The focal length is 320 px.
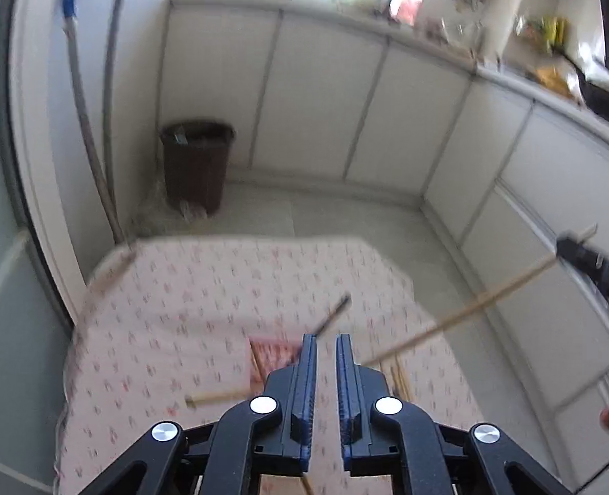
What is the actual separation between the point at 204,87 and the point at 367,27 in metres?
0.627

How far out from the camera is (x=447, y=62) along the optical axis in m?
1.024

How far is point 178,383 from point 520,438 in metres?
0.896

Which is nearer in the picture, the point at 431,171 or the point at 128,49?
the point at 128,49

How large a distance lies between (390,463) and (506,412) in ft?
3.109

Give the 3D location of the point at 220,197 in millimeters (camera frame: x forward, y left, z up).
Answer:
(1115, 307, 182)

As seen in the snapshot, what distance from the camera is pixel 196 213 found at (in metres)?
0.989

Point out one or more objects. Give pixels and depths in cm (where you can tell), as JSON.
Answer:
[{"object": "dark chopstick", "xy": [334, 311]}, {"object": "pink lattice basket", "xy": [272, 358], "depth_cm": 35.4}]

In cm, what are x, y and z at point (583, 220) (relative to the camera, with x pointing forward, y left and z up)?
(59.8, -74.1, 8.7)

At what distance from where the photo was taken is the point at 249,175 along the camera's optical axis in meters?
1.299

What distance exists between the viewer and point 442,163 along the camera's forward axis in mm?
1286

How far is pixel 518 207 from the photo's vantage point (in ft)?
2.784

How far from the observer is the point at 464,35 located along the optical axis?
1.258 metres

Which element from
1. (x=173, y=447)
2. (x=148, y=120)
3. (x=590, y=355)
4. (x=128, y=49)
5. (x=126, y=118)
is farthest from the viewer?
(x=148, y=120)

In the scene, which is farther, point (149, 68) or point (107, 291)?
point (149, 68)

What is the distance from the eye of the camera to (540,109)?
2.406 feet

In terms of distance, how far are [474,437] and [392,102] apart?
128.6cm

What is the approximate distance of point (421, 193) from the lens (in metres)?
1.442
